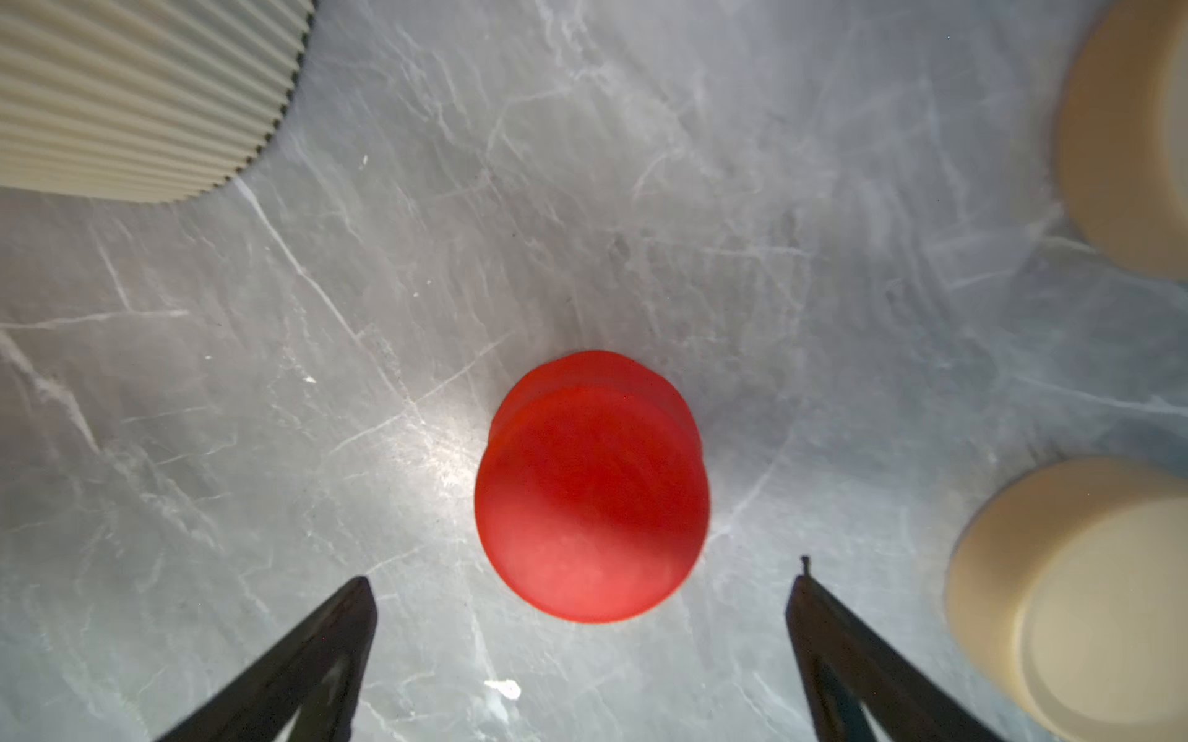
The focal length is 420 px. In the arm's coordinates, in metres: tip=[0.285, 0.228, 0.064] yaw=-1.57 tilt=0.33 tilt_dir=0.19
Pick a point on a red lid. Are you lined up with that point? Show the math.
Red lid: pixel (590, 488)
Going straight down, the gripper lands at: (588, 554)
Error right in the picture ≈ 0.000 m
Error up in the picture ≈ 0.017 m
Picture right, in the arm's axes = (cos(yaw), sin(yaw)) = (cos(-1.57), sin(-1.57)) = (0.001, -1.000)
Picture up, in the arm's axes = (-sin(yaw), cos(yaw)) = (1.000, 0.001)
Move = error right · picture right + error up · picture up = 0.000 · (0.001, -1.000) + 0.017 · (1.000, 0.001) = (0.017, 0.000) m
Target = tip + move = (0.285, 0.228) + (0.017, 0.000) = (0.302, 0.228) m
Distance to move = √(0.017² + 0.000²) = 0.017 m
Lined up (within 0.02 m)? 0.017 < 0.02, so yes
